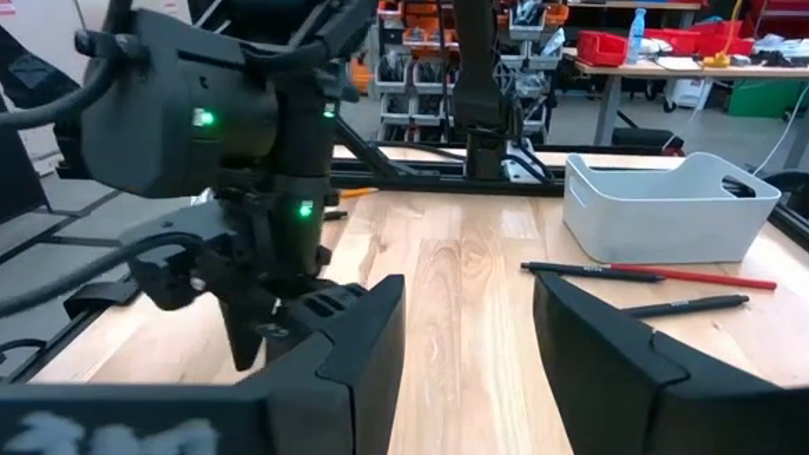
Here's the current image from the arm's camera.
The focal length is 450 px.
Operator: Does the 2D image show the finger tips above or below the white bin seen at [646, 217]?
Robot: below
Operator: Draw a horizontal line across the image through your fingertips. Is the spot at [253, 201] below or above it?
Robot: above
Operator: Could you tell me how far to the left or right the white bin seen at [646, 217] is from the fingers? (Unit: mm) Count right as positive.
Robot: 211
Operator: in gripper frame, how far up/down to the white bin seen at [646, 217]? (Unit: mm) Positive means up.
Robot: -104
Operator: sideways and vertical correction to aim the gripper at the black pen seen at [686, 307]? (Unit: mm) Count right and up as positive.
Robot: [230, -167]
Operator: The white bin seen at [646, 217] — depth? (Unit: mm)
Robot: 448
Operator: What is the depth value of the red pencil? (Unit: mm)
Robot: 457
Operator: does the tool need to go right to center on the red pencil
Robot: yes
